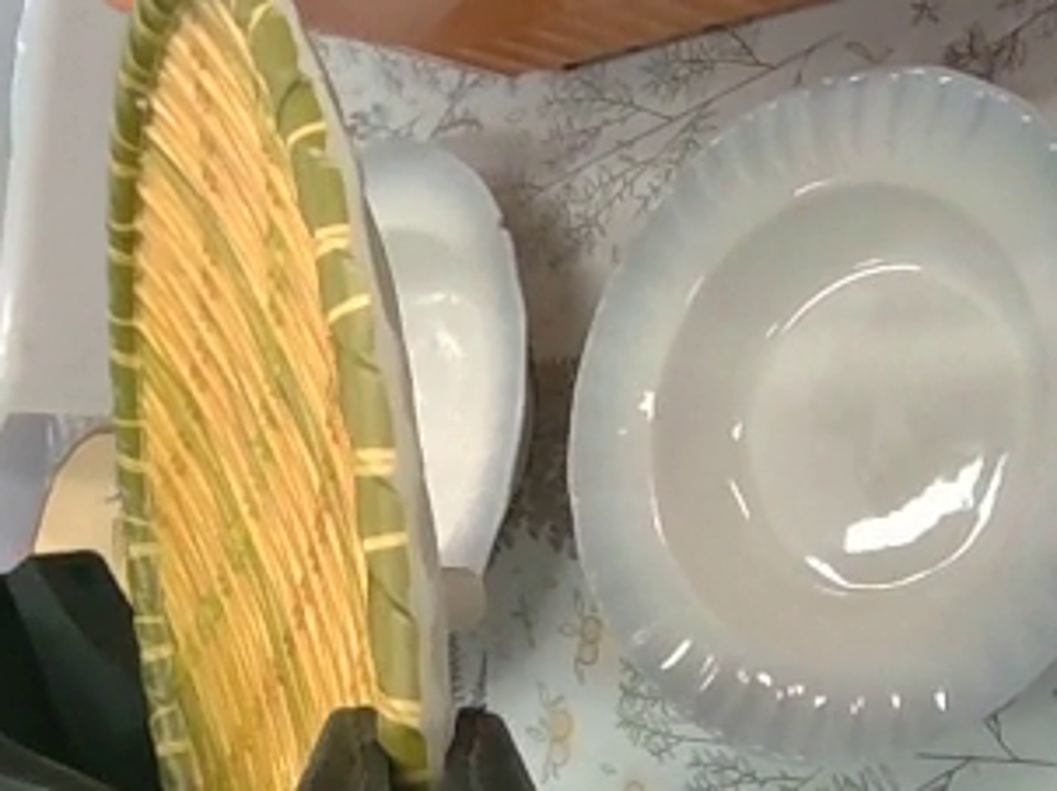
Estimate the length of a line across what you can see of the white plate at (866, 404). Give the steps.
Real size ≈ 17.3 cm
Edges: (862, 75), (862, 747)
Size in the image = 747 - 75 = 672 px
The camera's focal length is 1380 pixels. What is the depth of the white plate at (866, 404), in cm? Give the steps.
Distance = focal length · real size / size in the image = 1380 · 17.3 / 672 = 35.5 cm
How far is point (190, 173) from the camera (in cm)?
21.3
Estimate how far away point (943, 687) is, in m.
0.327
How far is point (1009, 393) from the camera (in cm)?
34.3
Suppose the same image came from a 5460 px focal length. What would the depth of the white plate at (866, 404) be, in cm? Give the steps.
Distance = focal length · real size / size in the image = 5460 · 17.3 / 672 = 140.6 cm
